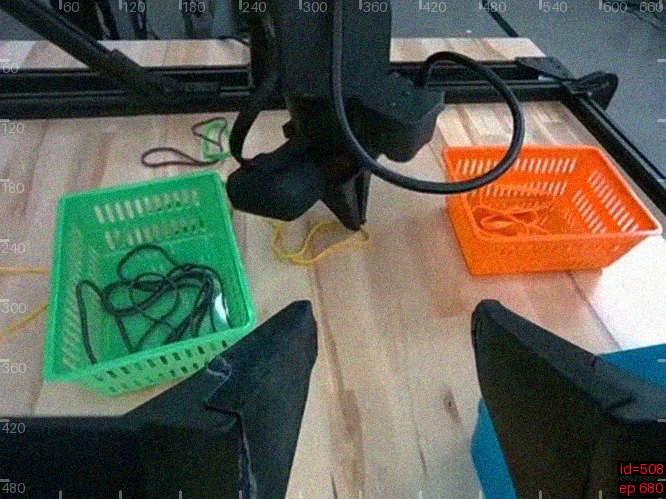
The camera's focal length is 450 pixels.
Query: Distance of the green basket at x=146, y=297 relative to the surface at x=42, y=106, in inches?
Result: Approximately 11.5 inches.
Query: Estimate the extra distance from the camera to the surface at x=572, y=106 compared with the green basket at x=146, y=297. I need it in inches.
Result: Approximately 8.0 inches.
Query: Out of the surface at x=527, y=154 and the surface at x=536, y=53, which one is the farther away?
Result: The surface at x=536, y=53.
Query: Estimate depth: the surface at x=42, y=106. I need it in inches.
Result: Approximately 19.2 inches.
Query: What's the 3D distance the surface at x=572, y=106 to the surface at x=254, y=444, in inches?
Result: Approximately 24.0 inches.
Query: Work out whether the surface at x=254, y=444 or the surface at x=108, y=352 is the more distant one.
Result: The surface at x=108, y=352.
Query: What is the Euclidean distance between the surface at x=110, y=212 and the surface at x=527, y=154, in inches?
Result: Approximately 13.9 inches.
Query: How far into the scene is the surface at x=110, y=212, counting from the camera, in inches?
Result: Approximately 13.8 inches.
